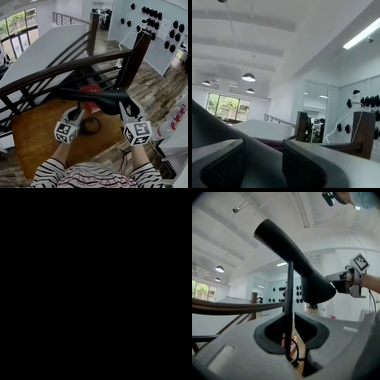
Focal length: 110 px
Okay, pixel column 305, row 22 versus pixel column 269, row 35: which one's closer to the camera?
Answer: pixel column 305, row 22
I'd like the distance from the camera to pixel column 315, row 133. Answer in metres. Round it.
Answer: about 5.2 m
How far off is pixel column 347, row 91 from whoever took this picture, in metres? Round it.
Answer: about 3.6 m
Check: pixel column 291, row 58 nearer than 2 m to camera? Reply YES or NO.
Answer: NO
Need depth of pixel column 299, row 21 from the camera. Answer in metres. Round it.
Answer: about 2.9 m
For this image, determine the depth of pixel column 302, row 66. Answer in metres. Round it.
Answer: about 2.3 m
How far is pixel column 347, row 91 away from pixel column 269, row 35, in metres? Round it.
Answer: about 3.3 m
